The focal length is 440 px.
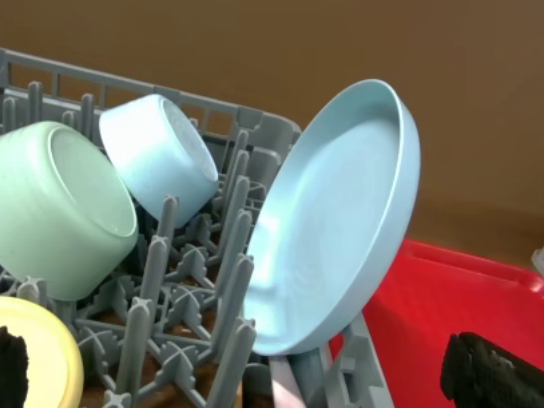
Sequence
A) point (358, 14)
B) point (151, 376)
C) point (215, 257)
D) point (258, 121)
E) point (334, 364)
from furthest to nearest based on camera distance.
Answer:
point (358, 14), point (258, 121), point (215, 257), point (151, 376), point (334, 364)

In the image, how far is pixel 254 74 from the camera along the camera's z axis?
0.58m

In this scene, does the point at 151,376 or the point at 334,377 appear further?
the point at 151,376

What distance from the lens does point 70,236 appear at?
22.8cm

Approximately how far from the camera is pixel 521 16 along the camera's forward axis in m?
0.58

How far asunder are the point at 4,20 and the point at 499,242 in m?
0.71

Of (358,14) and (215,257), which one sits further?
(358,14)

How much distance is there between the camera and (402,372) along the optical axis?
1.129 feet

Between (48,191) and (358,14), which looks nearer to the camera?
(48,191)

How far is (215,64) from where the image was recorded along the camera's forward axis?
0.57 metres

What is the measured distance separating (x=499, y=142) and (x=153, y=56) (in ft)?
1.70

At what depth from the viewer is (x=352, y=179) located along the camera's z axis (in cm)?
30.5

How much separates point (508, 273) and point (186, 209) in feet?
1.28

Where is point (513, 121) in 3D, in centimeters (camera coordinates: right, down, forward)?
(35.1, -12.1, 65.6)

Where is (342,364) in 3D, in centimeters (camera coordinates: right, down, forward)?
(3.6, 8.2, 22.5)

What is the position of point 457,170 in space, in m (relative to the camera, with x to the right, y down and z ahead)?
(0.284, -0.051, 0.688)

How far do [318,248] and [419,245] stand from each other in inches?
9.23

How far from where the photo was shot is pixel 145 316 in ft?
0.67

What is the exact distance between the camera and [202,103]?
0.47 m

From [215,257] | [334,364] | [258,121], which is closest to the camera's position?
[334,364]

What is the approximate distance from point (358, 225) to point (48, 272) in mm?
184

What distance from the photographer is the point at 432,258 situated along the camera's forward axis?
0.51 m

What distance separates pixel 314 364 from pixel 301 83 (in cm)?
42.9
